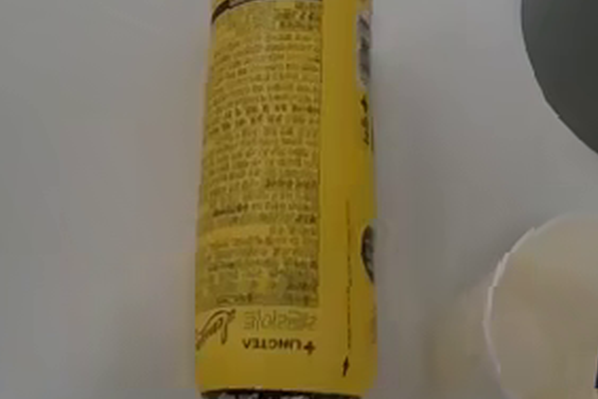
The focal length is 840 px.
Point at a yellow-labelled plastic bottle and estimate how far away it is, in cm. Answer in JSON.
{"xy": [285, 293], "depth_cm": 26.0}
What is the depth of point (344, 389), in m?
0.26
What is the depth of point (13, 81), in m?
0.34
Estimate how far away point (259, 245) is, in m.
0.27
